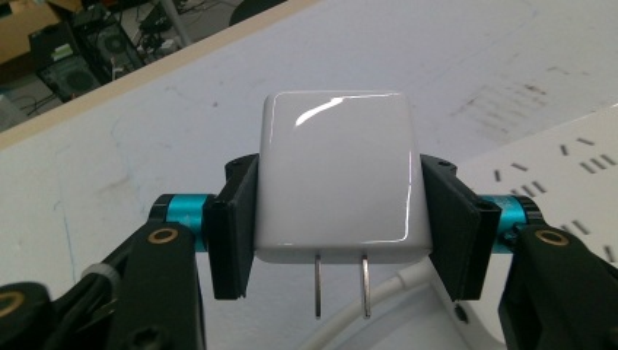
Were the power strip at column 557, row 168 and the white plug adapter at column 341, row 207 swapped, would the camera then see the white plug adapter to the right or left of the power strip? right
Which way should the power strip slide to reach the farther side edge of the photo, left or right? left
